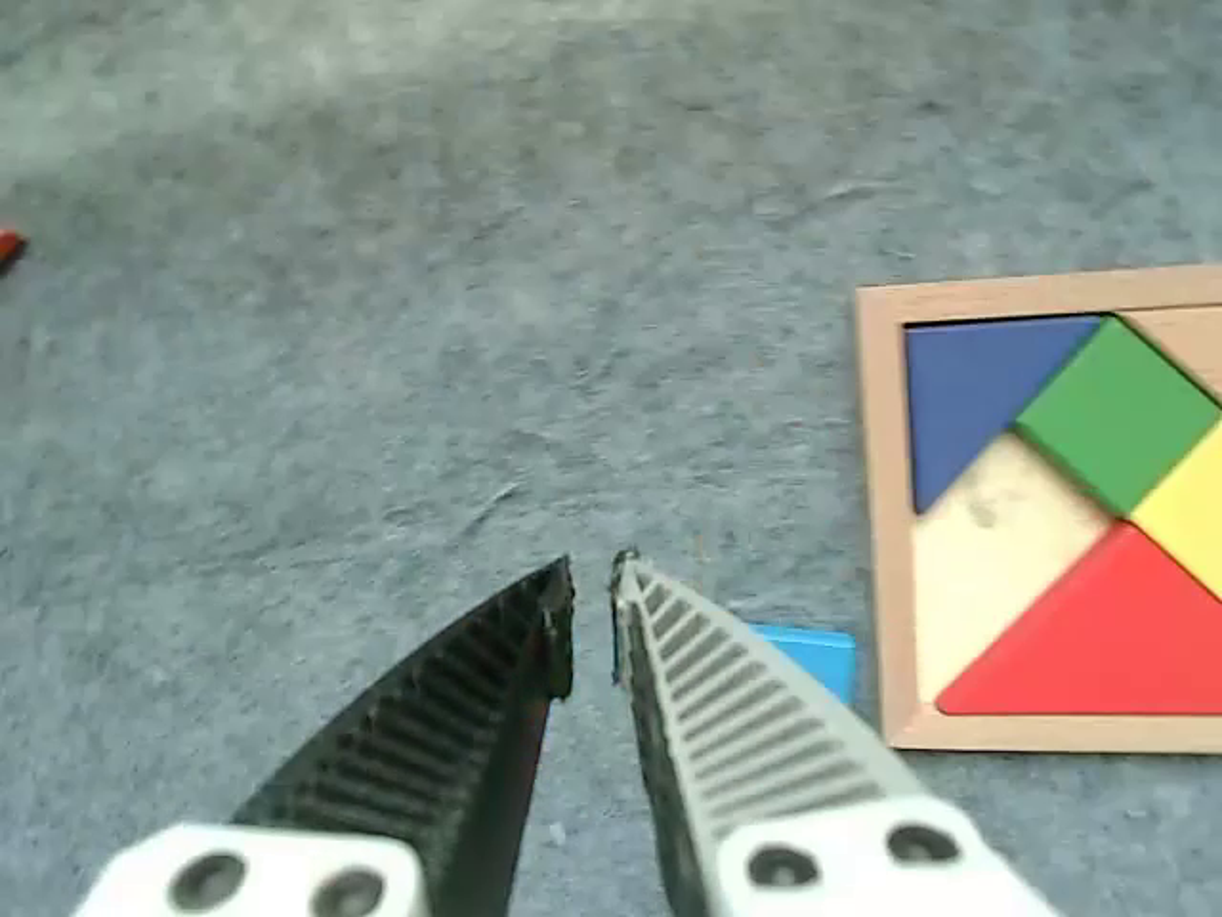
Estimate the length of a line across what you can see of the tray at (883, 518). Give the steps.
Actual size ≈ 12.2 cm
Edges: (1038, 276), (1038, 751)
Size in pixels = 751 − 276 = 475 px
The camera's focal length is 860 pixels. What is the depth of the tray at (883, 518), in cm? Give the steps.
Depth = focal length × actual size ÷ size in pixels = 860 × 12.2 ÷ 475 = 22.1 cm
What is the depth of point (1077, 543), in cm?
22.5
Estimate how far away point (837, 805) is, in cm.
8.1
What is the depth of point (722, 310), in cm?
23.0
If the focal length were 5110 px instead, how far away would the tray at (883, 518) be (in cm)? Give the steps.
Depth = focal length × actual size ÷ size in pixels = 5110 × 12.2 ÷ 475 = 131.2 cm
